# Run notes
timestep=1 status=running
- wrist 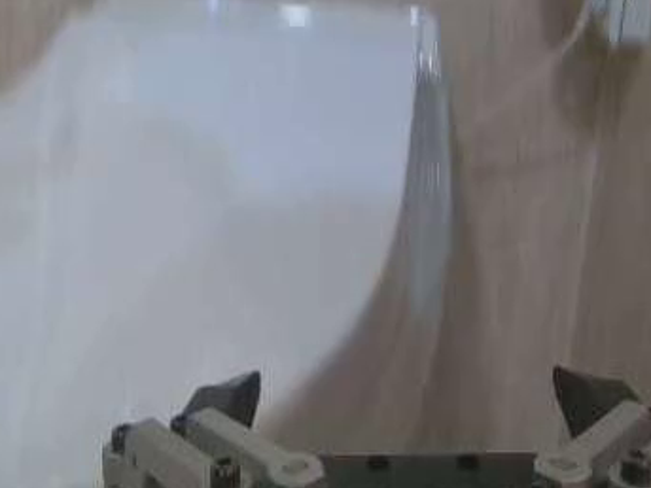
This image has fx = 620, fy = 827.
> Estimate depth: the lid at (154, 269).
0.423 m
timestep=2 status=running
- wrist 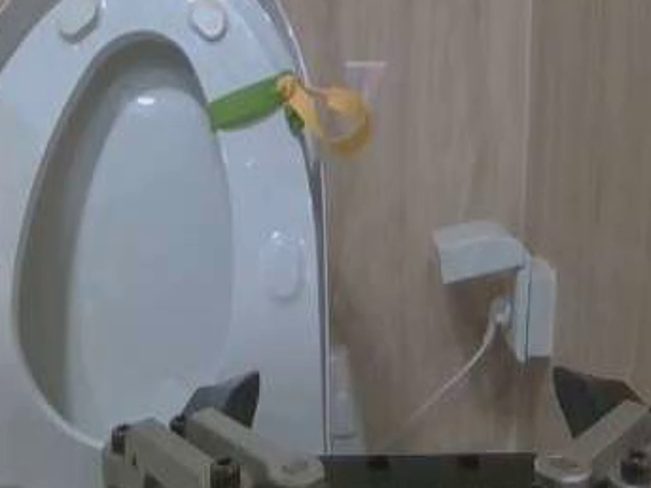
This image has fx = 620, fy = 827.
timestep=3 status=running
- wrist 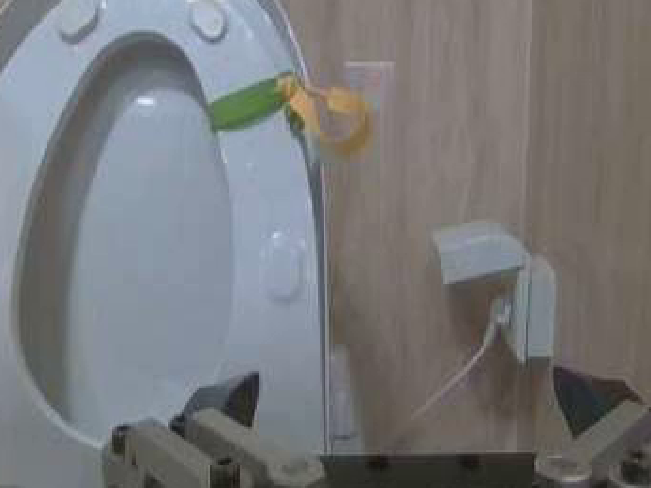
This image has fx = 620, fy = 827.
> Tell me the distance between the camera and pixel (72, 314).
0.650 m
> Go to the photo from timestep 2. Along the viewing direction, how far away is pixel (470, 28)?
0.899 m
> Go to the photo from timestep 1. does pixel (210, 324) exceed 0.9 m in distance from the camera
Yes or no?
No
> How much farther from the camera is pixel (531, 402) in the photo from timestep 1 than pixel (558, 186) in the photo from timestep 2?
0.152 m
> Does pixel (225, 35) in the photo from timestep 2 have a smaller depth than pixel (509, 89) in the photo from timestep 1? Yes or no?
Yes
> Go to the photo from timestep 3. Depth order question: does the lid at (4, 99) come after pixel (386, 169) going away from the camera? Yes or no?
No
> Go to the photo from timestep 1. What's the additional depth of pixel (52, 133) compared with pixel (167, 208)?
0.077 m
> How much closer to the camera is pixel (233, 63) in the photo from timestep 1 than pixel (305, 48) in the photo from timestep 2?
0.307 m
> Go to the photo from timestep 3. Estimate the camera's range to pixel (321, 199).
0.585 m
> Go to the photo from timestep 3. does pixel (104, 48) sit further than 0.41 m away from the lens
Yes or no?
Yes
